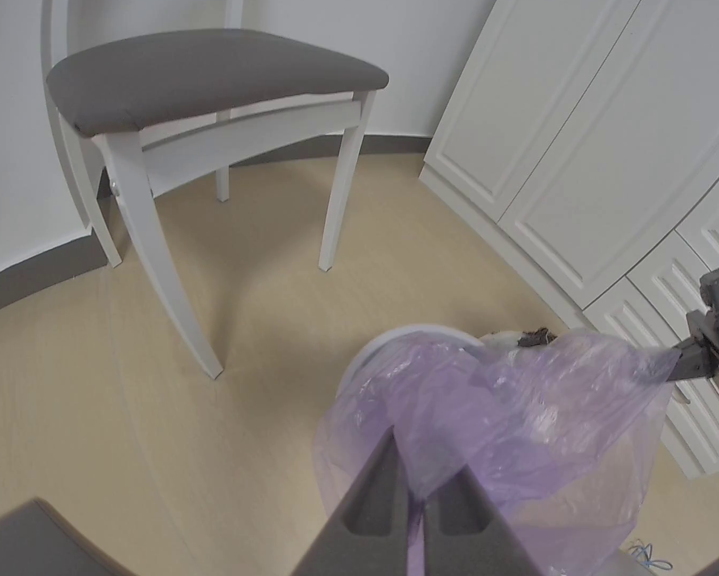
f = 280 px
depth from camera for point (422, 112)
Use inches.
about 41.5 in
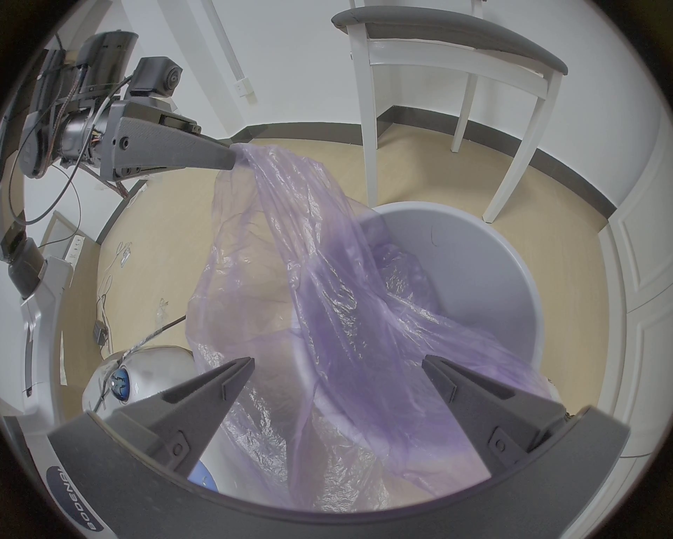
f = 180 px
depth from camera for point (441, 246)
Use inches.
about 8.0 in
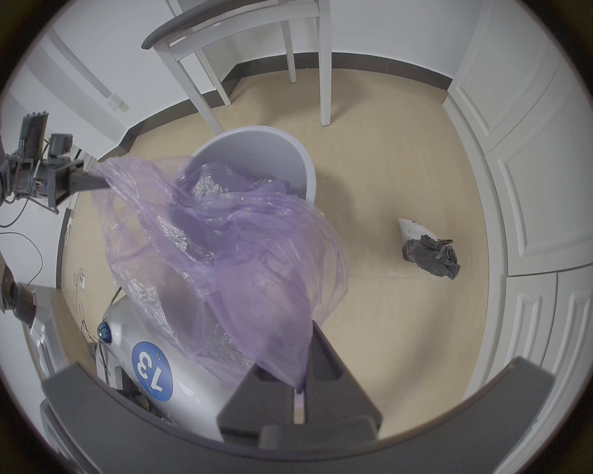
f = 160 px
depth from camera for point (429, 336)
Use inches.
about 12.3 in
